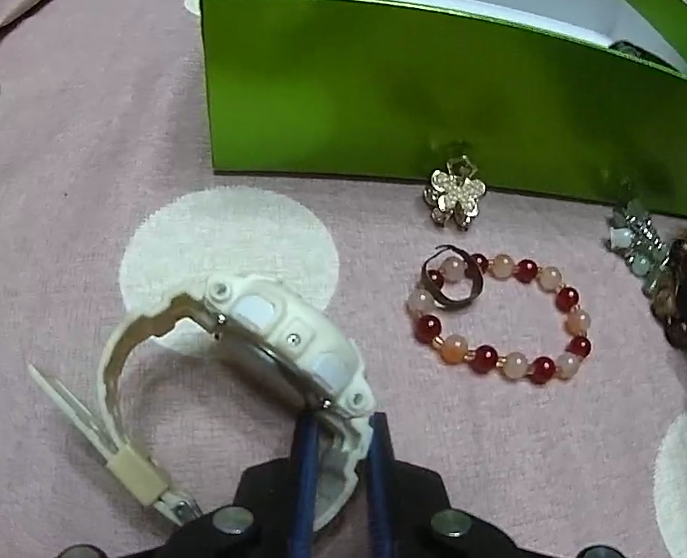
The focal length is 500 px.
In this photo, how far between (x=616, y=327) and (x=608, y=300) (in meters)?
0.012

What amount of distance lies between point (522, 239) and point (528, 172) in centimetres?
2.8

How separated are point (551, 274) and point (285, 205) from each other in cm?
9.8

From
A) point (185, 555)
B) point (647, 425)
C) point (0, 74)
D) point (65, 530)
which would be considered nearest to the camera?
point (185, 555)

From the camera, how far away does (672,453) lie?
0.137 m

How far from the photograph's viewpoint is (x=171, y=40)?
23.6 centimetres

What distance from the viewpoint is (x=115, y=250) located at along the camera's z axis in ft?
0.510

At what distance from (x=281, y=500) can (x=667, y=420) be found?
14.0 cm

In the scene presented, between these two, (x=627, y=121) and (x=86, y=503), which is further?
(x=627, y=121)

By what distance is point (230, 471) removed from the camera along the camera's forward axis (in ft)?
0.397

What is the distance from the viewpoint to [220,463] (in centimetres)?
12.2

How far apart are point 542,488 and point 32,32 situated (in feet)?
1.139

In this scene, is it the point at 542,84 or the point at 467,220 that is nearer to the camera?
the point at 542,84

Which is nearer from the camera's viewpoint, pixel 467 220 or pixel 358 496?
pixel 358 496

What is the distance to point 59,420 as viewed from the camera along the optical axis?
0.396ft

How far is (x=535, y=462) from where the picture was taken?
132 millimetres

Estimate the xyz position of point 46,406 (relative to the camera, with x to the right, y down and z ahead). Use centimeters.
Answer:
(-8.6, 3.6, 12.2)

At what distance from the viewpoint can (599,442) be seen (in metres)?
0.138

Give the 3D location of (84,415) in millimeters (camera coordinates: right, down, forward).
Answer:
(-70, 36, 117)

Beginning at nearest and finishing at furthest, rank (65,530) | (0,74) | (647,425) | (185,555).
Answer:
(185,555)
(65,530)
(647,425)
(0,74)

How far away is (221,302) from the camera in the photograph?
10.6 centimetres

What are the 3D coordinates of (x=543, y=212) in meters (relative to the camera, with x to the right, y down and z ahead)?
(0.082, -0.028, 0.193)

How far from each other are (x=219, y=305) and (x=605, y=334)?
0.442 ft
